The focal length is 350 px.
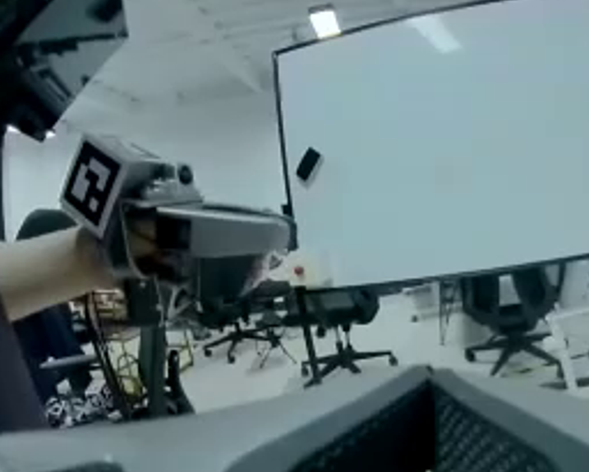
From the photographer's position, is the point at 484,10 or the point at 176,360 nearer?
the point at 484,10

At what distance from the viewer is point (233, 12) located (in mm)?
2858

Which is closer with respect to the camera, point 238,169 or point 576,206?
point 576,206

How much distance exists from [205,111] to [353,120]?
12.678ft

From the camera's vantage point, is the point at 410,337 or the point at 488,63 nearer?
the point at 488,63

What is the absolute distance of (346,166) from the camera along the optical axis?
3.786 feet

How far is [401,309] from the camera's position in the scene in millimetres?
3378

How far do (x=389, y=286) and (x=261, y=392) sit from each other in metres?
1.604

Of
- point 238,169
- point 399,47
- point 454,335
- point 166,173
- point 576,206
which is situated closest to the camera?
point 166,173

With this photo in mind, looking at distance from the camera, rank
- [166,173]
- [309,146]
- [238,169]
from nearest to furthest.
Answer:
[166,173]
[309,146]
[238,169]

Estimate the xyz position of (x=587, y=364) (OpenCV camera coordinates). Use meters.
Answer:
(1.540, 0.804, 1.432)

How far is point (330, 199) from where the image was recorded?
1196 millimetres

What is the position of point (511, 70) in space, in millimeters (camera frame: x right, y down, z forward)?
(637, -513, 837)

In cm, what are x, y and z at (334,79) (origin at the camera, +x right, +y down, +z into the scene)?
(11.5, -53.9, 114.0)

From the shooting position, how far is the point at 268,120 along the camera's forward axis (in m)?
4.377

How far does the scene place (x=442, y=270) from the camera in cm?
103.0

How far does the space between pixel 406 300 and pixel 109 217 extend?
3.683 meters

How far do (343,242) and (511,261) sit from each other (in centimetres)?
55.9

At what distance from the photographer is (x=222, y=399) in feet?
7.778

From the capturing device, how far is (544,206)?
0.846 metres

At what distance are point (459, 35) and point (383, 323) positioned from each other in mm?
2667

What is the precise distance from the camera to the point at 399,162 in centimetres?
106.0

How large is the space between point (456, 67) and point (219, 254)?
100.5 centimetres
